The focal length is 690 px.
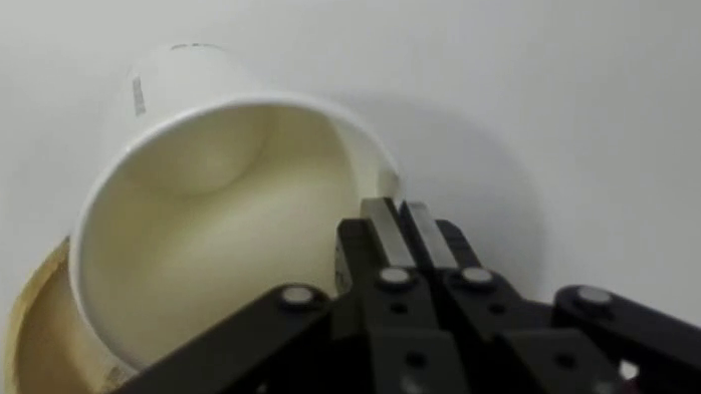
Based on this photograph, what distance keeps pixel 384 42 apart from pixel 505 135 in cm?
8.1

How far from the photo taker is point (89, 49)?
27.9 centimetres

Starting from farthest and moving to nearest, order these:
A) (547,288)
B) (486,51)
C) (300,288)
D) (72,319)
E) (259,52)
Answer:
(547,288), (72,319), (486,51), (259,52), (300,288)

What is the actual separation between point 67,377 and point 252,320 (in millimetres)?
299

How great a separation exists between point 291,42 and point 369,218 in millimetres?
158

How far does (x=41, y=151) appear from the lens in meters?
0.299

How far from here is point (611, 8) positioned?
322 millimetres

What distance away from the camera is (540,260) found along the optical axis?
0.395 meters

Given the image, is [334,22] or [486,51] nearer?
[334,22]

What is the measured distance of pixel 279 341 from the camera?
4.23 inches

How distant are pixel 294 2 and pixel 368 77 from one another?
1.95 inches

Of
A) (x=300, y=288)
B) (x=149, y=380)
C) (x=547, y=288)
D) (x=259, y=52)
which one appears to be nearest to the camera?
(x=149, y=380)

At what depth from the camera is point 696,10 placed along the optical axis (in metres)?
0.331

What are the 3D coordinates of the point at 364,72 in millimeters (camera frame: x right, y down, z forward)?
(6, -57, 312)

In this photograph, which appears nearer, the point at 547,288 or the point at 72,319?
the point at 72,319

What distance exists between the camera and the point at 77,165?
0.306 meters

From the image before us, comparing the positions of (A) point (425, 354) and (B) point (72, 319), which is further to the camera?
(B) point (72, 319)

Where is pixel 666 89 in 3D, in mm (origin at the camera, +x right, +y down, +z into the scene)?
(150, -52, 351)

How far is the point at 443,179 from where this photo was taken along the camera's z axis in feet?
1.156

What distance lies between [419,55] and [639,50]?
105 mm

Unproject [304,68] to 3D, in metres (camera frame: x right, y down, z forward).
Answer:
(-0.021, -0.058, 0.305)

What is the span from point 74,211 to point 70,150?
3.3cm

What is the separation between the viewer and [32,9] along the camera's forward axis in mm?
266
